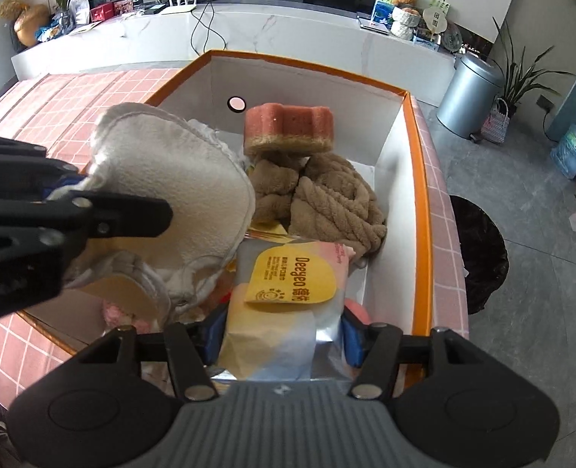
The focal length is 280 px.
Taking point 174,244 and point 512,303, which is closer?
point 174,244

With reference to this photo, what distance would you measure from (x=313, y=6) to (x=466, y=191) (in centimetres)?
120.0

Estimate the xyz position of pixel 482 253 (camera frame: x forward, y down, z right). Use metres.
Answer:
(0.570, 0.044, 0.471)

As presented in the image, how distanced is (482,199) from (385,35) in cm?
86.4

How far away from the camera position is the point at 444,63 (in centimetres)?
106.4

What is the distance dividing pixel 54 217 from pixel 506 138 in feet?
6.311

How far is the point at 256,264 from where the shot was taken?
15.0cm

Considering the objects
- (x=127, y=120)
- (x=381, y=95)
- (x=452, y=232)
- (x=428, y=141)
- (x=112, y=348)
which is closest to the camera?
(x=112, y=348)

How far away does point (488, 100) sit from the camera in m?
0.958

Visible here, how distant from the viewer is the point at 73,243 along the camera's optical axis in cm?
7.6

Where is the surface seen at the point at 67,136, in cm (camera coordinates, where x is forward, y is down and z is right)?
(32.4, -15.5, -34.0)

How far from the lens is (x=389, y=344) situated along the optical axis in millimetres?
84

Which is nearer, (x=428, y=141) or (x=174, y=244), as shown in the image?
(x=174, y=244)

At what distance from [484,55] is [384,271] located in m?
1.747

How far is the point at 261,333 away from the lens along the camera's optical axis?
0.119 m

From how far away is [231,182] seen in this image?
15.4 cm

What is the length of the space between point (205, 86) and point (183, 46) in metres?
1.346

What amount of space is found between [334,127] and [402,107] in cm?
8.1

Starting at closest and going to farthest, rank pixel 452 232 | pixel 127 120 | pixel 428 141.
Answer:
pixel 127 120 < pixel 452 232 < pixel 428 141

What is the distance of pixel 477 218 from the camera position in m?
0.569

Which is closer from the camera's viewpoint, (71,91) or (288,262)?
(288,262)

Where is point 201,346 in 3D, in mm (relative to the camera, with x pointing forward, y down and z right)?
(91, 39, -30)

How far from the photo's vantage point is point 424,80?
1.176 m
